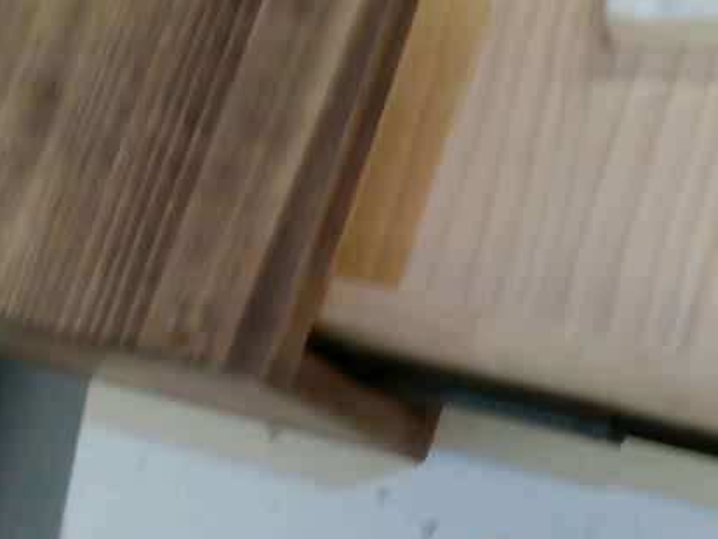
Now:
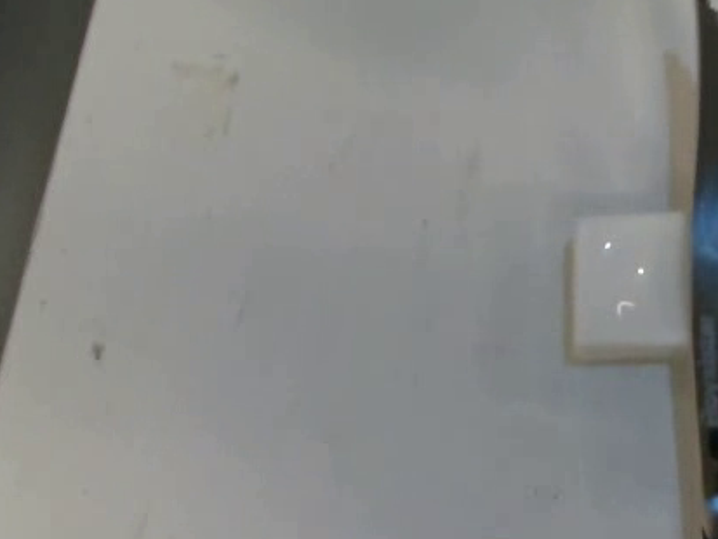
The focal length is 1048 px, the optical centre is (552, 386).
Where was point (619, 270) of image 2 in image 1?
out of view
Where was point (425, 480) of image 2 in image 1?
out of view
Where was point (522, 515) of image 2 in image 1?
out of view
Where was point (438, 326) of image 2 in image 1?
out of view
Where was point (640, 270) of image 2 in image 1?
out of view
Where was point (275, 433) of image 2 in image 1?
out of view
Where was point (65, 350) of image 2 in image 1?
out of view
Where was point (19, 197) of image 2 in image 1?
out of view
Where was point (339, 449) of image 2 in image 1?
out of view
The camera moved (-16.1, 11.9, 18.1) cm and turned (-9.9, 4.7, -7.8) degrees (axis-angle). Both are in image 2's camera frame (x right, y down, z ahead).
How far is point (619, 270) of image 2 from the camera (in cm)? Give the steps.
In image 1: out of view, so can't triangulate
Estimated depth ~ 23.5 cm
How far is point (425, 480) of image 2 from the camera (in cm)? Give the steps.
In image 1: out of view, so can't triangulate
Estimated depth ~ 25.2 cm
